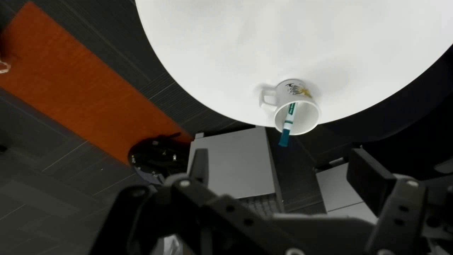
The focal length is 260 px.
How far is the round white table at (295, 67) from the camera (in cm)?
54.6
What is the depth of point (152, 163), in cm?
168.4
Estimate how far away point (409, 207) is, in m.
0.092
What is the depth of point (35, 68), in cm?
139.0
